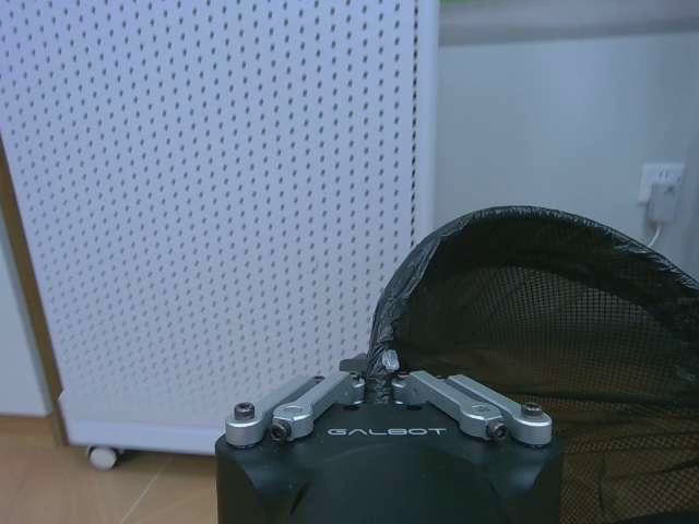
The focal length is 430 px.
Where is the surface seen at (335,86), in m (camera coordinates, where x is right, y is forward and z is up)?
(-0.021, 0.526, 0.224)

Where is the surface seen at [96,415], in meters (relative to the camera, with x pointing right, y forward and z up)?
(-0.425, 0.706, -0.244)

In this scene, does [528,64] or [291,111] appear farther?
[528,64]

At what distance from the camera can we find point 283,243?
587 millimetres

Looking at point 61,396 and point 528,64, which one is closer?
point 61,396

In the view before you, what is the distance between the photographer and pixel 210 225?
592mm

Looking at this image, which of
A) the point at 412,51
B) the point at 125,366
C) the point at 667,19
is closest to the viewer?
the point at 412,51

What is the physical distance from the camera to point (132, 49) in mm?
540

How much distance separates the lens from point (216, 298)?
622mm

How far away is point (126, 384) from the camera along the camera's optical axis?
2.239 feet

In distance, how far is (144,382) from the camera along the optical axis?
677 mm

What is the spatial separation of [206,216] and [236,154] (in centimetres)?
9.6

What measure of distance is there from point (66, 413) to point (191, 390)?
0.796 feet

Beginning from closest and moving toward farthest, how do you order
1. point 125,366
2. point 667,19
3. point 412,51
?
1. point 412,51
2. point 125,366
3. point 667,19

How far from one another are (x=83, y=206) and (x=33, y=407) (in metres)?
0.437

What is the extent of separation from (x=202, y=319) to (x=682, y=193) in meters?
0.965

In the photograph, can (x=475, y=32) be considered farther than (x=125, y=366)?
Yes

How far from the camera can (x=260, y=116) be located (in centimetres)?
54.5

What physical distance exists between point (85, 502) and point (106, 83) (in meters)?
0.639

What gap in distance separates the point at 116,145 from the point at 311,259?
0.307 m

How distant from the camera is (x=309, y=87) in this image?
0.529 m

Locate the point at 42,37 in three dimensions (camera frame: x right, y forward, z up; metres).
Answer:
(-0.401, 0.548, 0.298)

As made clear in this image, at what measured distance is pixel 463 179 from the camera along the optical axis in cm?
93.5
